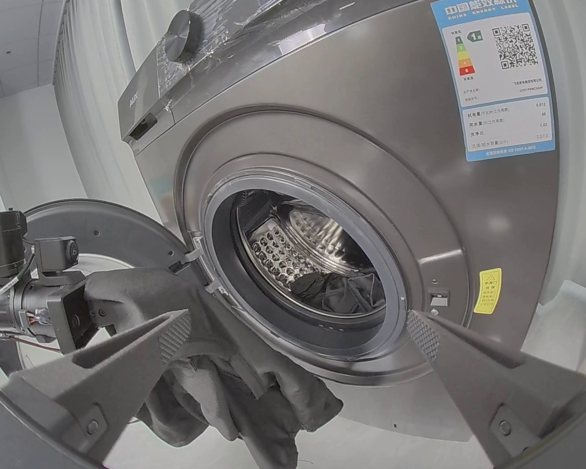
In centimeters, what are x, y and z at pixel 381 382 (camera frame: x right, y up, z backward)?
(13.9, -24.2, -33.8)

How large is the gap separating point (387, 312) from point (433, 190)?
0.156 m

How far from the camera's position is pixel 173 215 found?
0.410 meters

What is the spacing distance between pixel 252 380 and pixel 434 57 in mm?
305

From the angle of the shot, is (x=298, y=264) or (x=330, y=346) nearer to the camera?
(x=330, y=346)

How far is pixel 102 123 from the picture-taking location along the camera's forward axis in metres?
1.372

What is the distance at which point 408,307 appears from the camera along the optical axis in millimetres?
237

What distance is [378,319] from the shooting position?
1.148 feet

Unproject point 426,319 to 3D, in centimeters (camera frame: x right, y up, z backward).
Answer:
(5.6, -3.8, -9.1)

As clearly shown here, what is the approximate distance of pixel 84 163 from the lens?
222.3cm

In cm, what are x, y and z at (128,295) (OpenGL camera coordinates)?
(-13.0, -5.2, -16.3)

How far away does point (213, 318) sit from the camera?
0.683 feet

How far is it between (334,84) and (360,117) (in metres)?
0.032

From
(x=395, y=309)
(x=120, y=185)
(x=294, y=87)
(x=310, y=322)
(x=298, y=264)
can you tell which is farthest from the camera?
(x=120, y=185)

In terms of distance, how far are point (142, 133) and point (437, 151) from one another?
0.428 metres

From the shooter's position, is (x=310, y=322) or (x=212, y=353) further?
(x=310, y=322)

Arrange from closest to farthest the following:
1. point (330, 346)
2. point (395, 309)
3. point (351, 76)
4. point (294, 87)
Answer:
point (351, 76)
point (294, 87)
point (395, 309)
point (330, 346)

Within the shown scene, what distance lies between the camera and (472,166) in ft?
0.438

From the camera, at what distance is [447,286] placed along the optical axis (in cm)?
20.1

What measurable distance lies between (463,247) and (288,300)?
1.188 feet

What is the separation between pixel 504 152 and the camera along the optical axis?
11.6 cm

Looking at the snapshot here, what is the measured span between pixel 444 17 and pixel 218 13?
0.198 m

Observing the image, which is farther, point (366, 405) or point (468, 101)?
point (366, 405)
